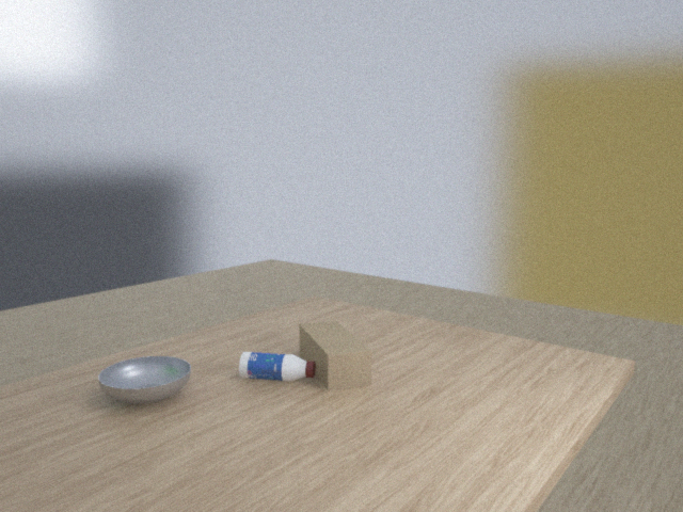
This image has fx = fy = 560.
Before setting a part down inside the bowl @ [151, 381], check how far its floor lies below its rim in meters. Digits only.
0.040
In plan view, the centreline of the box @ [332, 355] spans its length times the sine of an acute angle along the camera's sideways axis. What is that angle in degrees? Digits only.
20
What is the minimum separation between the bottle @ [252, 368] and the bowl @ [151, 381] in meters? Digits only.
0.086
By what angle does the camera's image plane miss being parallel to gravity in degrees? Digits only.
10
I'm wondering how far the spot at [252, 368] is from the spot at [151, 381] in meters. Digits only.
0.181
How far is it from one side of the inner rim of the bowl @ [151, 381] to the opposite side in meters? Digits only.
0.146
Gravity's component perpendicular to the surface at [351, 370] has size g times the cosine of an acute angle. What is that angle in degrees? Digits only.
90
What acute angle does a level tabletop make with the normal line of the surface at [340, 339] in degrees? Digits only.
90
